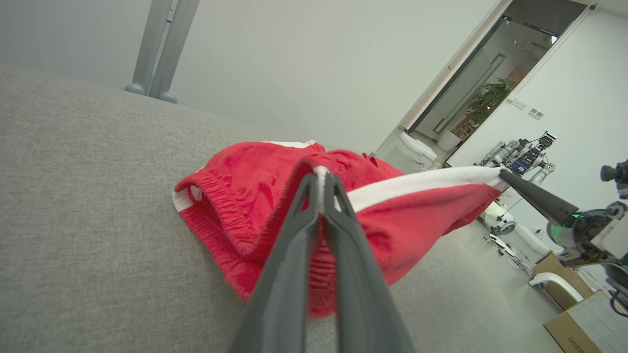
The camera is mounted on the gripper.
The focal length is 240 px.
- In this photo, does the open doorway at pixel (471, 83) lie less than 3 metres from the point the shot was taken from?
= No
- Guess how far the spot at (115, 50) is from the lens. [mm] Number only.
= 492
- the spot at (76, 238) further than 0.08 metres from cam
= Yes
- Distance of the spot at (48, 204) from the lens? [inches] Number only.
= 5.7
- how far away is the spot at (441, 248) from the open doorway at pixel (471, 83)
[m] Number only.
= 4.441
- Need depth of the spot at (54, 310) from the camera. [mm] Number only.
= 112
